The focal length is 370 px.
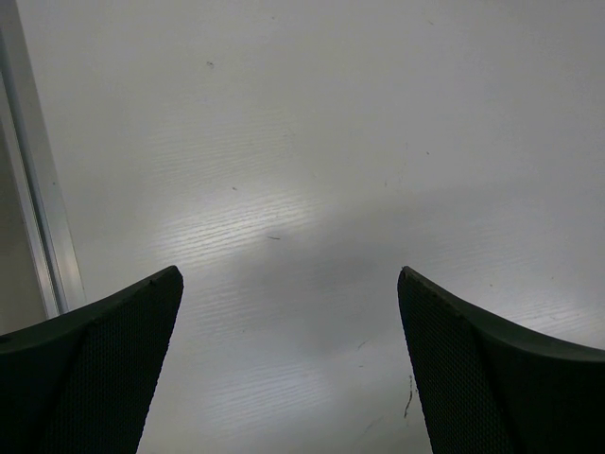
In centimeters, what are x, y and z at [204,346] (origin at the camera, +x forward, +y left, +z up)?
(32.5, 8.6, -10.2)

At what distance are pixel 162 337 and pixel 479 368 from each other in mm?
99

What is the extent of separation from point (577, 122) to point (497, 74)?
0.093 metres

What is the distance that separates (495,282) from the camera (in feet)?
1.150

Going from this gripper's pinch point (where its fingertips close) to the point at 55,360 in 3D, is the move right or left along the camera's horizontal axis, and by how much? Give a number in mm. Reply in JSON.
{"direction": "left", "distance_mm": 43}

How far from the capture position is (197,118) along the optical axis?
12.90 inches

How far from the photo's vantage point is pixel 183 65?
32.7 centimetres

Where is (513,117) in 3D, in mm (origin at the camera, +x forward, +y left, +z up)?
(355, -204, 109)

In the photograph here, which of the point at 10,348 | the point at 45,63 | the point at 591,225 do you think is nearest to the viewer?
the point at 10,348

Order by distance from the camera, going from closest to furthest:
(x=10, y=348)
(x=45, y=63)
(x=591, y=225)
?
(x=10, y=348) < (x=45, y=63) < (x=591, y=225)

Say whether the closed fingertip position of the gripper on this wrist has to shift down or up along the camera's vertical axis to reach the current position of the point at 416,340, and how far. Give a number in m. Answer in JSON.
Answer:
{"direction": "down", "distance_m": 0.020}

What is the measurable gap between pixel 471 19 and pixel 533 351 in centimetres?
38.3

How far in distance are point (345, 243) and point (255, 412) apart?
0.171 meters

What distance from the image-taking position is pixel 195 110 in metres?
0.328

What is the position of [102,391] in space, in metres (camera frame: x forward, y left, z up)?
(0.090, 0.049, -0.039)

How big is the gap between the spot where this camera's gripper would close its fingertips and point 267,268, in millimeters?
184

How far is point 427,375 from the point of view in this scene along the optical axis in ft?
0.362

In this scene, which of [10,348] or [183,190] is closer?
[10,348]

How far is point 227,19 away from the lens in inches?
13.04

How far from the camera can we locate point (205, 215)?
32.7cm

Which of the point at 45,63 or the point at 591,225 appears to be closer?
the point at 45,63

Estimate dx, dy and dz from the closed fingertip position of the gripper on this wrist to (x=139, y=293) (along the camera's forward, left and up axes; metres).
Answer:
(-0.039, 0.043, -0.002)

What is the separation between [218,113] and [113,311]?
0.873 ft

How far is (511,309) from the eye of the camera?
1.153ft

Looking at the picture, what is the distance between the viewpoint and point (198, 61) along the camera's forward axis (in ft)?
1.077

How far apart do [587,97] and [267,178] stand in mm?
325

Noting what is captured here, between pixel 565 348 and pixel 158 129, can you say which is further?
pixel 158 129
